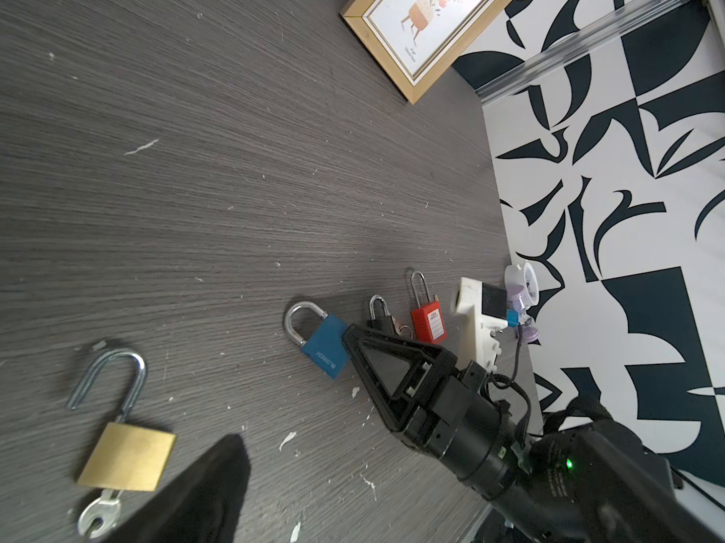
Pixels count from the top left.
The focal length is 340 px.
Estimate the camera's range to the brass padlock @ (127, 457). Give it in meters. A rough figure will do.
about 0.20 m
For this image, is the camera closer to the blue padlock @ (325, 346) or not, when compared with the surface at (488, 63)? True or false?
true
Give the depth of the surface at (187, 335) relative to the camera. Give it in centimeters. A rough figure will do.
about 23 cm
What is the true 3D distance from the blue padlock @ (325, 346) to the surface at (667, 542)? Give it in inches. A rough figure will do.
about 10 in
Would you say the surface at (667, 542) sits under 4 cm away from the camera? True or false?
false
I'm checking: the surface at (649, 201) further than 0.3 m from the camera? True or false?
true
